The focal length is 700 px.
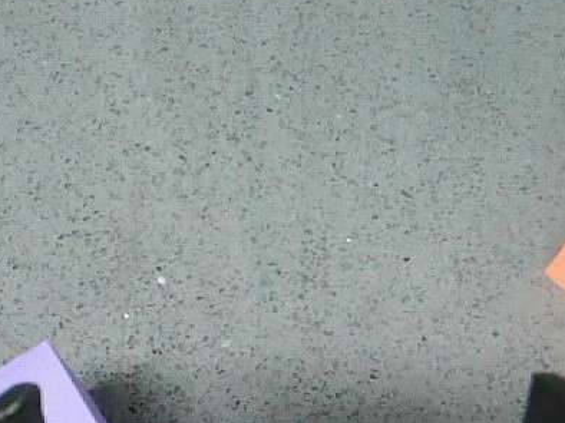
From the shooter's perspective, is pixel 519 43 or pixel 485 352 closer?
pixel 485 352

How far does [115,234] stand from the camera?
312mm

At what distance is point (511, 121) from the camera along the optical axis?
0.350m

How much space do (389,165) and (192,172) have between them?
0.092m

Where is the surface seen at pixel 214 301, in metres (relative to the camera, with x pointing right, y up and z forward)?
(-0.029, -0.038, 0.298)

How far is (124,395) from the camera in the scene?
0.278 meters

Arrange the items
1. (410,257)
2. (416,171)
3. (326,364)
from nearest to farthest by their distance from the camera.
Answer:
(326,364) < (410,257) < (416,171)

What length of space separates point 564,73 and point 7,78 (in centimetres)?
27.9

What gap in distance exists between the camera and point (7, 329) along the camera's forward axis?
28.9 cm

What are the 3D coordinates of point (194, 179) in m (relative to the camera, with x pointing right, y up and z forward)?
(-0.041, 0.015, 0.327)

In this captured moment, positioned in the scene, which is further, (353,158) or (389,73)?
(389,73)

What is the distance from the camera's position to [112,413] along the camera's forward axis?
27.4cm

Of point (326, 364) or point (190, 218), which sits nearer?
point (326, 364)

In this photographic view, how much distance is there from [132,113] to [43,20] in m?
0.077

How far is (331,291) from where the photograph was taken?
30.2cm

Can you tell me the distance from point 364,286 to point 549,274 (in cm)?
8.1

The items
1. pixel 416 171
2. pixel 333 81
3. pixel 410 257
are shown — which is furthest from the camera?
pixel 333 81

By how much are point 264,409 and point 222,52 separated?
7.21 inches

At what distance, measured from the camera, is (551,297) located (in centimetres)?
30.5

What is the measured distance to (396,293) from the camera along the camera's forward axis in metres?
0.303

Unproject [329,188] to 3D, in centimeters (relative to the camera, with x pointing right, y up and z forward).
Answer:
(2.2, 1.1, 32.7)

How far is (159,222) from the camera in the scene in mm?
316

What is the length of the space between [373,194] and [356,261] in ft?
0.118
